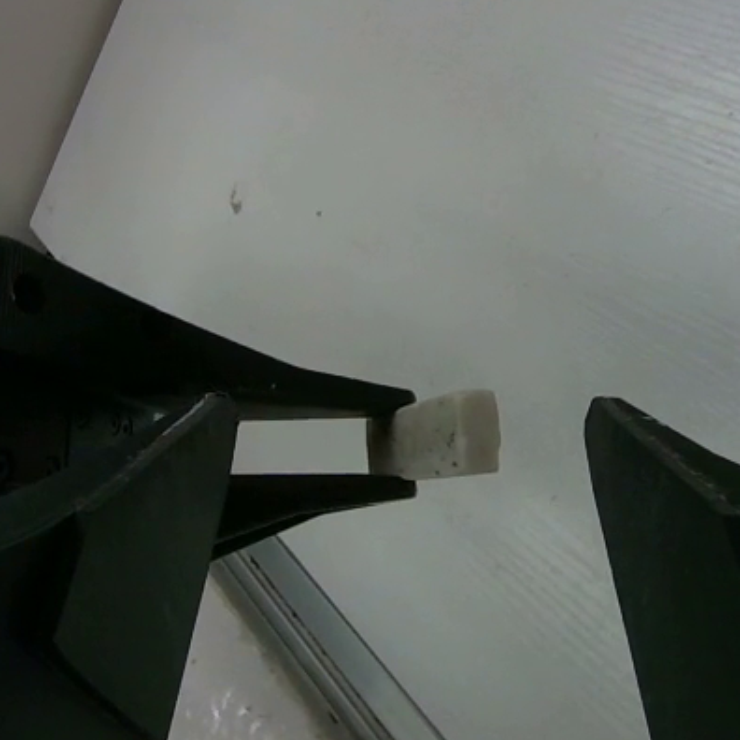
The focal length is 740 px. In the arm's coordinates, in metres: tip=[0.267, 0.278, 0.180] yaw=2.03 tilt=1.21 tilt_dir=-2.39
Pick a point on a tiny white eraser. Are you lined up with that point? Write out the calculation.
Tiny white eraser: at (443, 434)
Spot straight below the gripper: (691, 453)
Gap right in the image: about -0.017 m
Gap up in the image: about -0.002 m
Image right, in the arm's axes = (cos(yaw), sin(yaw)) = (cos(2.03), sin(2.03)) = (-0.443, 0.896)
Image up, in the arm's axes = (-sin(yaw), cos(yaw)) = (-0.896, -0.443)
Move = gap right * image right + gap up * image up = -0.017 * (-0.443, 0.896) + (-0.002) * (-0.896, -0.443) = (0.009, -0.014) m
Target = tip + move = (0.267, 0.278) + (0.009, -0.014) = (0.276, 0.264) m
Length of the move = sqrt(0.009^2 + (-0.014)^2) = 0.017 m
Lined up (within 0.02 m)? 0.017 < 0.02, so yes
